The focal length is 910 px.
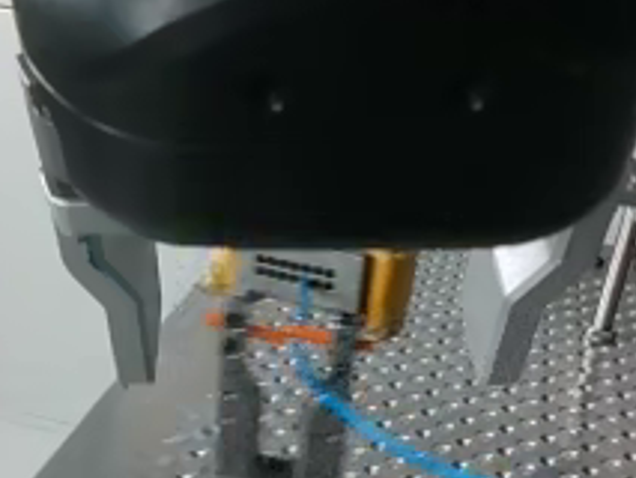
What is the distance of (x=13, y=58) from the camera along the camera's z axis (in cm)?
127.9

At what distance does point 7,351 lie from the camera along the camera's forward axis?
4.909 ft

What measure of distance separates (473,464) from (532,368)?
0.346 feet

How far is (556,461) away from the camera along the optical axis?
17.58 inches

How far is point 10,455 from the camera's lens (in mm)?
1457

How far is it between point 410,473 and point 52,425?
1240 mm

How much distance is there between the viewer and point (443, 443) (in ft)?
1.479

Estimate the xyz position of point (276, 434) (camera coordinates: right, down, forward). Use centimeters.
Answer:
(-2.0, 9.7, 44.4)

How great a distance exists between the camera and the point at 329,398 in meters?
0.219

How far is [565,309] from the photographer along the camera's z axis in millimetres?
599

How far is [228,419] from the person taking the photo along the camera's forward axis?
21.6 cm

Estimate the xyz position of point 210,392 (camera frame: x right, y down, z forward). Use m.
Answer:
(-0.056, 0.081, 0.471)

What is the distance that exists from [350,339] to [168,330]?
1.098 ft

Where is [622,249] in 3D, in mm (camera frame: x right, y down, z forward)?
(176, 7, 547)

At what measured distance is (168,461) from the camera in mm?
416
